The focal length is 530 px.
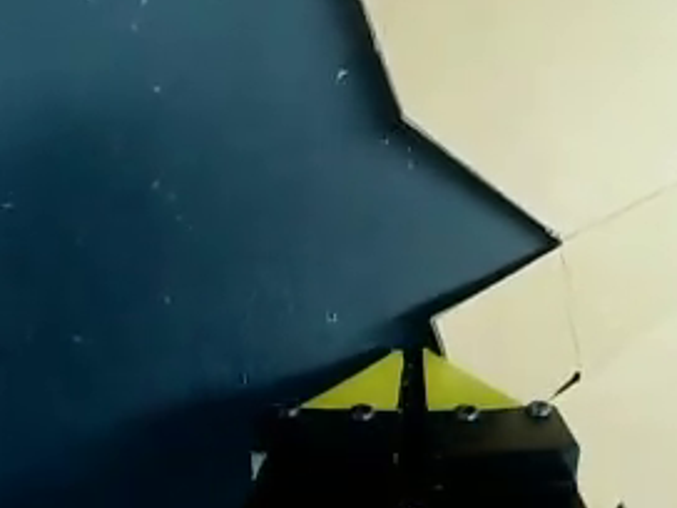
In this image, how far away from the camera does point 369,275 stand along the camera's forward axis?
116mm

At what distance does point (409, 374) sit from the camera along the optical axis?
0.353 feet

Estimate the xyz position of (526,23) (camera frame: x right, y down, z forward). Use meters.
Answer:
(0.056, -0.068, 0.139)

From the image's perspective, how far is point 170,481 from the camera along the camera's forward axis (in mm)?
97

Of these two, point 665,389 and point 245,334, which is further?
point 665,389

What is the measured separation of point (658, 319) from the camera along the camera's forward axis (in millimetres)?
142

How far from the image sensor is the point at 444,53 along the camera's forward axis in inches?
5.03

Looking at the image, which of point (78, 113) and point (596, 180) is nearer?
point (78, 113)

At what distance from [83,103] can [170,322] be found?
0.049m

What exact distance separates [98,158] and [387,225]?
65 millimetres

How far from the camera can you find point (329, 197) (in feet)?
0.378

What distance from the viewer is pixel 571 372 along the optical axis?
0.410ft

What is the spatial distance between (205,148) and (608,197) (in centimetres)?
11.3

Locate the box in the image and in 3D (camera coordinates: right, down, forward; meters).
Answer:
(588, 33), at (0.082, -0.072, 0.148)

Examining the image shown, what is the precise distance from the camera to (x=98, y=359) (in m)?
0.096

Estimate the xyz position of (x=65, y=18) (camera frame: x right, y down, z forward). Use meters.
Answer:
(-0.064, -0.050, 0.099)

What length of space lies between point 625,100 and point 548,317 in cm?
8.2

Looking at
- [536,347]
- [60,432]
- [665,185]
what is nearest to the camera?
[60,432]
